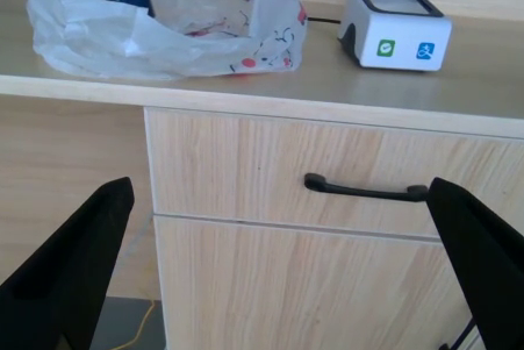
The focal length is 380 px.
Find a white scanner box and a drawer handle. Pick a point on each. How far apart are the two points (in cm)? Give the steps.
White scanner box: at (396, 29), depth ≈ 40.3 cm
Drawer handle: at (316, 184), depth ≈ 38.7 cm
Difference in the image plane ≈ 18.9 cm
Depth difference = 40.3 − 38.7 = 1.6 cm
Total distance = √(difference in the image plane² + depth difference²) = √(18.9² + 1.6²) = 19.0 cm
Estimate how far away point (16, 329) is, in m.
0.071
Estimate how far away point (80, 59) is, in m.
0.337
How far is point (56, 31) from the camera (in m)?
0.362
